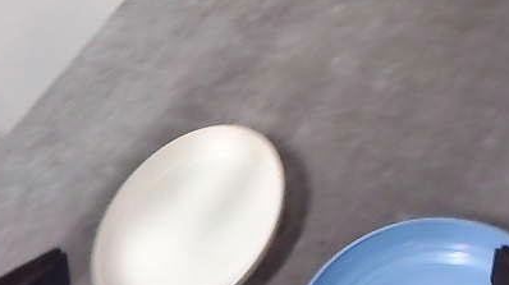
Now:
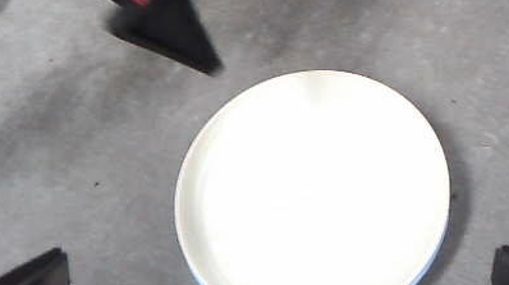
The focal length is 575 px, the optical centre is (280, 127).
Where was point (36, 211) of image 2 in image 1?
out of view
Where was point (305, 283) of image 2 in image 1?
out of view
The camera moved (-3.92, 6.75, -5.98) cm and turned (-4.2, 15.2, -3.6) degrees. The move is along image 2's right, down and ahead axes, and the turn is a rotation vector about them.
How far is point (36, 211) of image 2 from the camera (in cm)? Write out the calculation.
Match in image 1: out of view, so can't triangulate
Depth ≈ 50.1 cm
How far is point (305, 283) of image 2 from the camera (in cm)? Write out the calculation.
Match in image 1: out of view, so can't triangulate
Depth ≈ 41.0 cm
